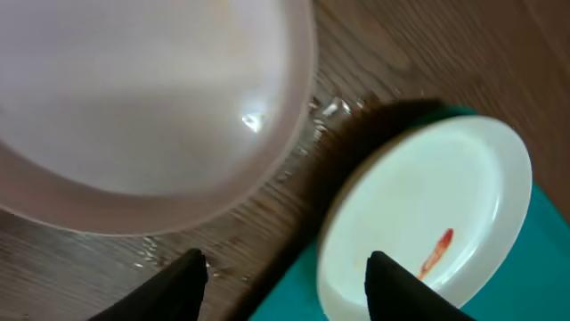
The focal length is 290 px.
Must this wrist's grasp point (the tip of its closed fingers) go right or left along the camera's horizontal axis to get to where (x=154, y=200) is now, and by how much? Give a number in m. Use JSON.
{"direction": "left", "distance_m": 0.080}

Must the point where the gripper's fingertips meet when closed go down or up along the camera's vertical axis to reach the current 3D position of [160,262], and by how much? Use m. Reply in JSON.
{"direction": "down", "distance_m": 0.036}

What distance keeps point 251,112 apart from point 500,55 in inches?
7.95

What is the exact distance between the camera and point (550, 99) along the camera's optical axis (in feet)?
0.825

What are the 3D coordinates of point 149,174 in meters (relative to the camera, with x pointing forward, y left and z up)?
(0.175, 0.083, -0.008)

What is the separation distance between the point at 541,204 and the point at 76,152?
390 millimetres

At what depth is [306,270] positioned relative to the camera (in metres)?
0.229

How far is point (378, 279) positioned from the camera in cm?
8.4

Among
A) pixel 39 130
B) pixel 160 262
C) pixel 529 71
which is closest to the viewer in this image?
pixel 39 130

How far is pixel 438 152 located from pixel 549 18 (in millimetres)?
139

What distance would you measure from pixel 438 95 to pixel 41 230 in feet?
0.921

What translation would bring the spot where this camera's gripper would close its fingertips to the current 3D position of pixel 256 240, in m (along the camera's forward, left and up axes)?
(0.116, 0.021, -0.024)

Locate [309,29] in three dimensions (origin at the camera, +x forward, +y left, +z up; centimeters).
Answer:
(16.8, -1.4, 7.7)

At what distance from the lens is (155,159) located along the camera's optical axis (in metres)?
0.174

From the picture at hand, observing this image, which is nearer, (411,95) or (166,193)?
(166,193)

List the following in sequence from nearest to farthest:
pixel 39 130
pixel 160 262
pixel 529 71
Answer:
pixel 39 130 < pixel 160 262 < pixel 529 71

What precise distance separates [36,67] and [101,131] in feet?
0.138

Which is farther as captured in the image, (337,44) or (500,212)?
(500,212)

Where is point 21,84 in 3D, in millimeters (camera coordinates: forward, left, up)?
(148, 136, 40)

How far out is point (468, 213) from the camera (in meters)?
0.257

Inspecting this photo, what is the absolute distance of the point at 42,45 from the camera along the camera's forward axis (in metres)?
0.146

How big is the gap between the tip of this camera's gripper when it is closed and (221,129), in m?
0.106

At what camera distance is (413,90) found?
21.2 centimetres

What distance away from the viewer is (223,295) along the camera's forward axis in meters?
0.218

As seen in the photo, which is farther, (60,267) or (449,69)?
(449,69)

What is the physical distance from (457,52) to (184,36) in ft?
0.628

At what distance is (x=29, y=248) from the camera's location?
0.171 meters
